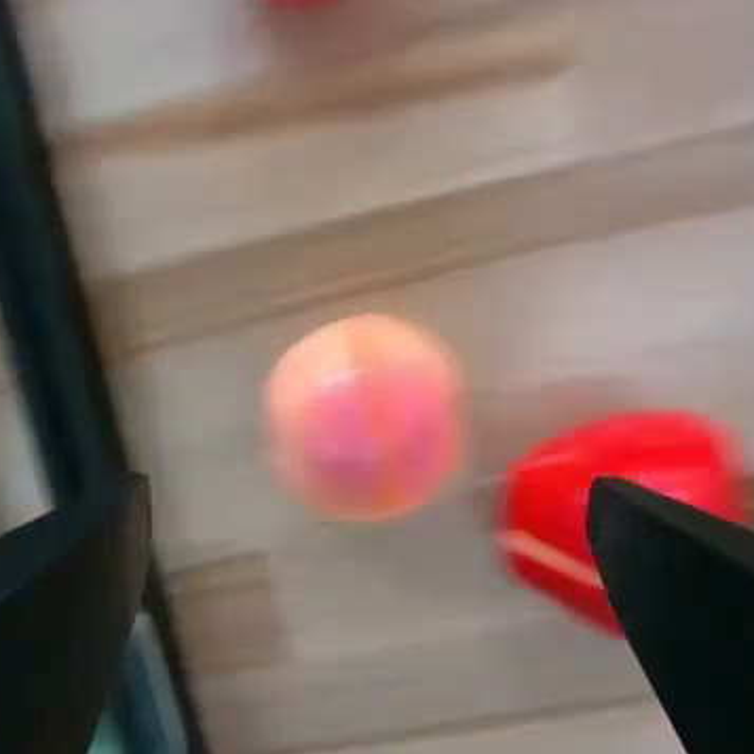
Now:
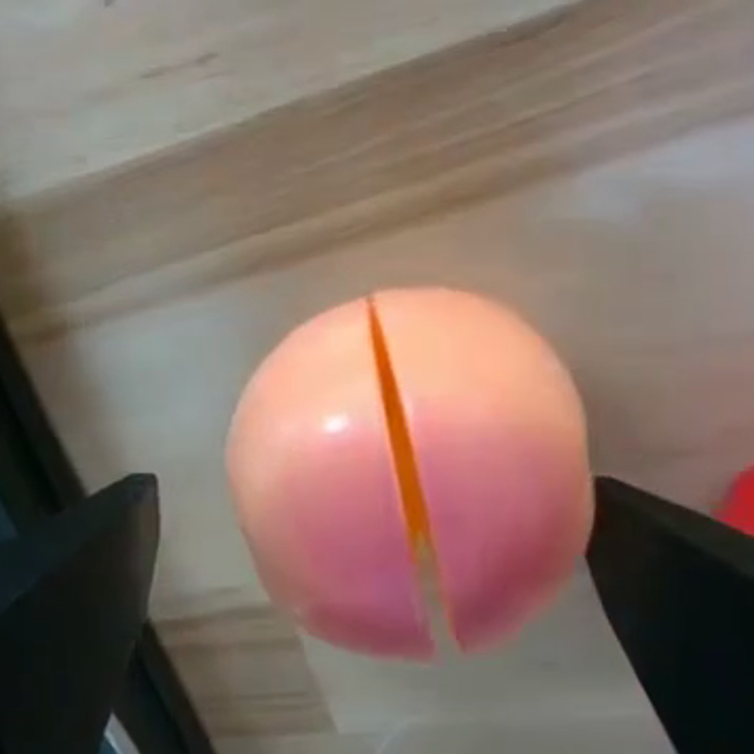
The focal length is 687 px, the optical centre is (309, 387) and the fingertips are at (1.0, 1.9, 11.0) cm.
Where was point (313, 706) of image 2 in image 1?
[275, 642]
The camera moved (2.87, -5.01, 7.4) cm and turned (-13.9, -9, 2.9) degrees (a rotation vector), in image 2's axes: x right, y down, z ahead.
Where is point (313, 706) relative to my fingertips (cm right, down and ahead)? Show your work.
In image 1: (275, 642)
Lens distortion: small
Without the rotation = (275, 642) rotated by (13.9, 9, -2.9) degrees = (391, 464)
Shift in y = 464 - 706 = -242 px
Pixels from centre = 464 - 387 = 77 px
Depth = (focal length * move down - pixels from centre * move ahead) / shift = (687 * (-5.01) - 77 * 7.4) / (-242) = (-3441.87 - 569.8) / (-242) = -4011.67 / (-242) = 16.6 cm
Right of the camera = (x - centre x) * depth / focal length = (313 - 309) * 16.6 / 687 = 0.1 cm
Down from the camera = (y - centre y) * depth / focal length = (706 - 387) * 16.6 / 687 = 7.7 cm
Offset = (right, down, depth) - fingertips = (0.1, 7.7, 16.6) - (1.0, 1.9, 11.0) = (-0.9, 5.8, 5.6) cm
Would closing now pinch that exact spot? no
